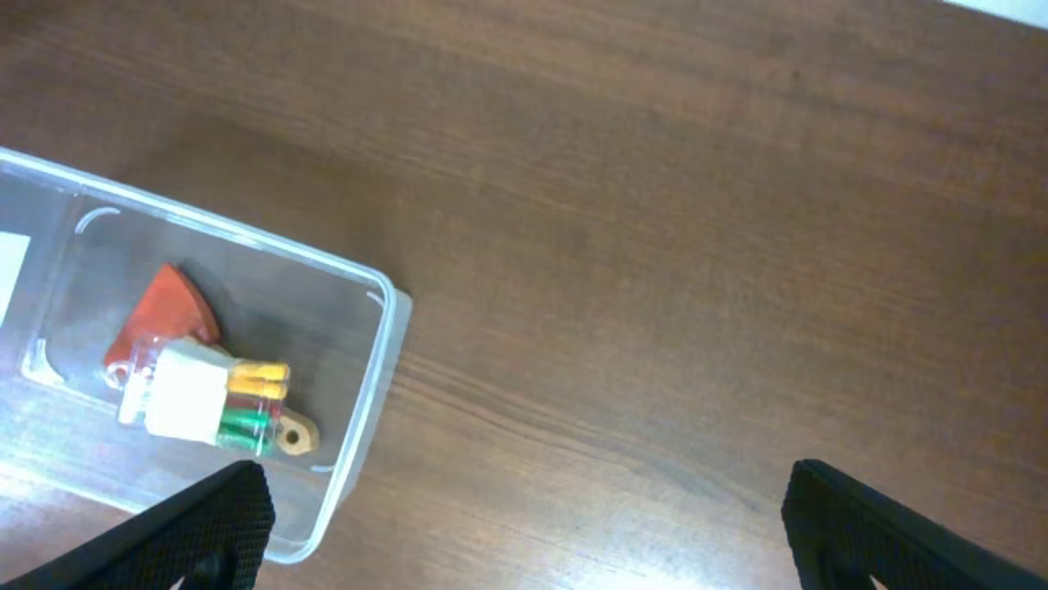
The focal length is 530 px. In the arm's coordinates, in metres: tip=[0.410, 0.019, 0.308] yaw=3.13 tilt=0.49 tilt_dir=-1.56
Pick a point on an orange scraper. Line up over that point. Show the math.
Orange scraper: at (172, 313)
Spot straight below the gripper: (525, 362)
Gap right in the image ~ -0.276 m
Gap up in the image ~ 0.035 m
Image right, in the arm's axes = (cos(yaw), sin(yaw)) = (cos(3.13), sin(3.13)) = (-1.000, 0.012)
Image up, in the arm's axes = (-sin(yaw), cos(yaw)) = (-0.012, -1.000)
Move = gap right * image right + gap up * image up = -0.276 * (-1.000, 0.012) + 0.035 * (-0.012, -1.000) = (0.276, -0.038) m
New position = tip + move = (0.410, 0.019) + (0.276, -0.038) = (0.686, -0.019) m
Length of the move = sqrt(0.276**2 + (-0.038)**2) = 0.279 m
Lined up before the move (within 0.02 m)? 0.279 >= 0.02, so no
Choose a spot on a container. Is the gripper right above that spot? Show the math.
Container: at (311, 310)
Spot straight below the gripper: (525, 362)
Gap right in the image ~ -0.169 m
Gap up in the image ~ 0.039 m
Image right, in the arm's axes = (cos(yaw), sin(yaw)) = (cos(3.13), sin(3.13)) = (-1.000, 0.012)
Image up, in the arm's axes = (-sin(yaw), cos(yaw)) = (-0.012, -1.000)
Move = gap right * image right + gap up * image up = -0.169 * (-1.000, 0.012) + 0.039 * (-0.012, -1.000) = (0.169, -0.041) m
New position = tip + move = (0.410, 0.019) + (0.169, -0.041) = (0.579, -0.022) m
Length of the move = sqrt(0.169**2 + (-0.041)**2) = 0.174 m
Lined up (within 0.02 m)? 0.174 >= 0.02, so no
